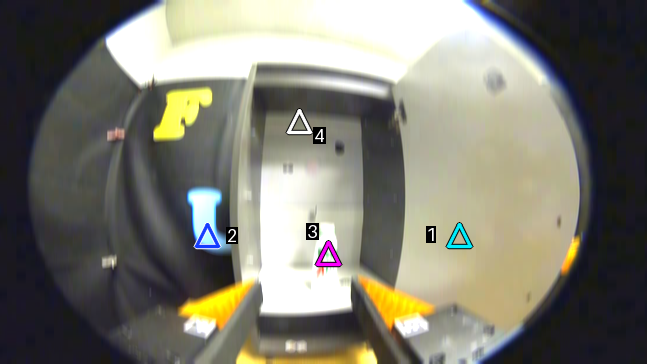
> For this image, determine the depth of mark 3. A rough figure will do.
approx. 405mm
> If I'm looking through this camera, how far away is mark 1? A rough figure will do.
approx. 243mm
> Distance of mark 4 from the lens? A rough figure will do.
approx. 660mm
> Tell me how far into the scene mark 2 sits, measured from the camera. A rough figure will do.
approx. 650mm
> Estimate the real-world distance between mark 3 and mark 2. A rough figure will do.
approx. 562mm
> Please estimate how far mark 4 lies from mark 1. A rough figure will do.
approx. 630mm
